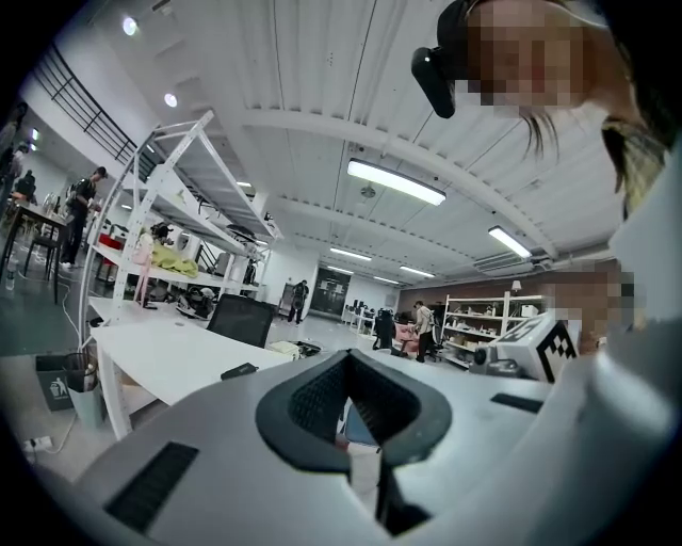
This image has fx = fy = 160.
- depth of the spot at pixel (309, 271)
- ~5472mm
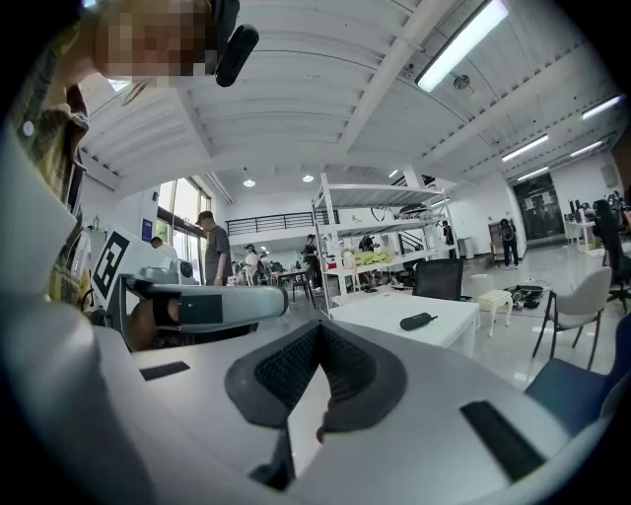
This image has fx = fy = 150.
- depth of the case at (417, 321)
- ~572mm
